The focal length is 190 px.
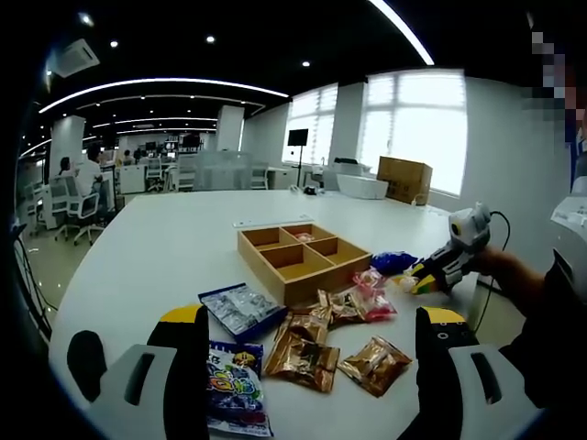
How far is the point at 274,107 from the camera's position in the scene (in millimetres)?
4828

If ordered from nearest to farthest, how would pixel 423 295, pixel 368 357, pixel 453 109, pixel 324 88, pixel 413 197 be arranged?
pixel 368 357 → pixel 423 295 → pixel 413 197 → pixel 453 109 → pixel 324 88

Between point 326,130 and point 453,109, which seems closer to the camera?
point 453,109

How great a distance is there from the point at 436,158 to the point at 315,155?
246.3 cm

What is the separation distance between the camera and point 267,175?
3.50 m

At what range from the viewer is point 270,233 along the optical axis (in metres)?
0.44

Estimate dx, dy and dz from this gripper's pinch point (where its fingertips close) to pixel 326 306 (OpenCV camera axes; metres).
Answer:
(0.026, 0.067, 0.120)

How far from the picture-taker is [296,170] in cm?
397.7

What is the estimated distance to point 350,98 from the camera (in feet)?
9.53

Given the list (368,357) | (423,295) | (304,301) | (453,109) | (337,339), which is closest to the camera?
(368,357)

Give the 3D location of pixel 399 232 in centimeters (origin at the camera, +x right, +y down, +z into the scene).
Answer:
(35.5, 4.6, 69.8)

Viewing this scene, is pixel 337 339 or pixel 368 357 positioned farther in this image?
pixel 337 339

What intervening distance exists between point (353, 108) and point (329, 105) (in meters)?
0.70

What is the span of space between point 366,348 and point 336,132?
3.60 meters

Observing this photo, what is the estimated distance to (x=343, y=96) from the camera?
118.67 inches

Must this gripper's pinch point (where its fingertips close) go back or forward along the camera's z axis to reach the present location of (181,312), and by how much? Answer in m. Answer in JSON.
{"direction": "back", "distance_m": 0.047}

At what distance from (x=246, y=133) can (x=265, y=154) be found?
1.66 meters

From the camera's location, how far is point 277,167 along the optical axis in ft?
16.00

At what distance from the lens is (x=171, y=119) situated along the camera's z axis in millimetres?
4592

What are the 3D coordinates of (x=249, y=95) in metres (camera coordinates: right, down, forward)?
(-1.660, -3.519, 4.439)

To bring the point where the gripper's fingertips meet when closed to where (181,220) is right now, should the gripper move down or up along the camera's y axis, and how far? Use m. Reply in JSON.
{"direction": "up", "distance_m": 0.051}

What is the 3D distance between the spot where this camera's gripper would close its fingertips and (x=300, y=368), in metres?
0.10

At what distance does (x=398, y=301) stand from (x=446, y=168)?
2422 millimetres

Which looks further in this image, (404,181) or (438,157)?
(438,157)

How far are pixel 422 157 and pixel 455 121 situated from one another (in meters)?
0.73

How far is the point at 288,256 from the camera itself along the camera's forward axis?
1.209 ft

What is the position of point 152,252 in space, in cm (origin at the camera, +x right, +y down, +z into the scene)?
(-34.6, 7.1, 32.0)
